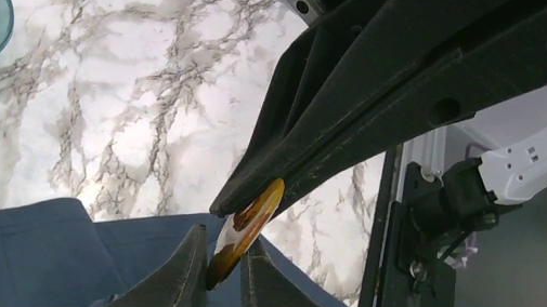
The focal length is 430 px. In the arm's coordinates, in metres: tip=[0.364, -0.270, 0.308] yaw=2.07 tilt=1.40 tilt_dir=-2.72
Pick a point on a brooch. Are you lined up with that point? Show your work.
Brooch: at (243, 231)
Spot straight below the gripper: (225, 237)
Offset right in the image ≈ -0.003 m
Offset up in the image ≈ -0.005 m
Image right, in the arm's axes = (cos(yaw), sin(yaw)) = (cos(2.07), sin(2.07)) = (-0.479, 0.878)
Image up, in the arm's axes = (-sin(yaw), cos(yaw)) = (-0.878, -0.479)
Move = offset right × image right + offset up × image up = -0.003 × (-0.479, 0.878) + (-0.005) × (-0.878, -0.479) = (0.006, 0.000) m
New position = tip + move = (0.364, -0.270) + (0.006, 0.000) = (0.370, -0.270) m
Length of the move = √(0.006² + 0.000²) = 0.006 m
Lined up (within 0.02 m)? 0.006 < 0.02, so yes
